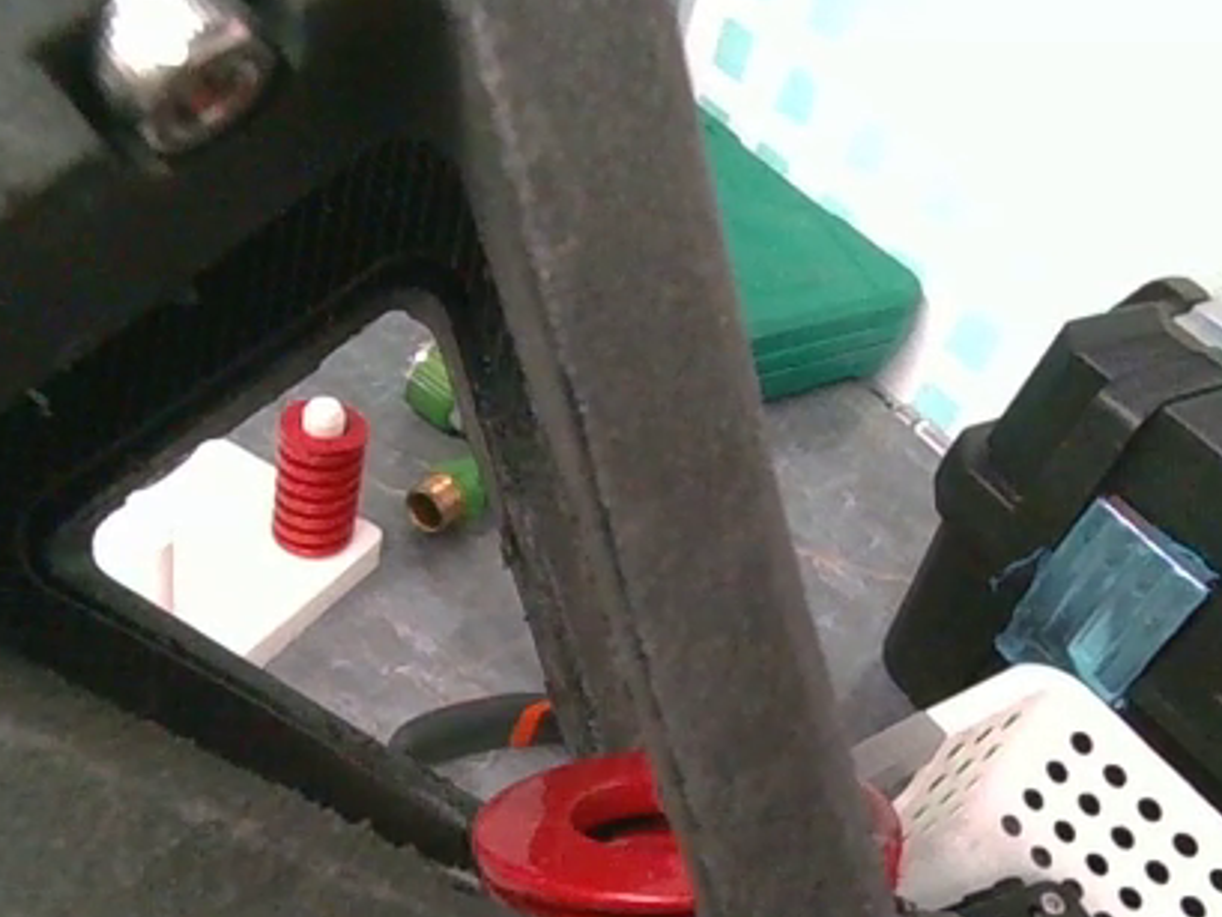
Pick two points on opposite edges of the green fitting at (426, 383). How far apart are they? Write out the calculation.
Real size ≈ 3.3 cm
Endpoints: (418, 354), (439, 429)
Size in the image = √((439 − 418)² + (429 − 354)²) = 78 px
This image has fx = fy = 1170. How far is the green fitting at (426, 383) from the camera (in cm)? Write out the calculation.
Depth = focal length × real size ÷ size in the image = 1170 × 3.3 ÷ 78 = 49.5 cm
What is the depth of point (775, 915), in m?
0.061
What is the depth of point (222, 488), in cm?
43.6
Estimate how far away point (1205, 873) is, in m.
0.359
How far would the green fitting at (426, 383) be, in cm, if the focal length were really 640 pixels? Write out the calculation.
Depth = focal length × real size ÷ size in the image = 640 × 3.3 ÷ 78 = 27.1 cm
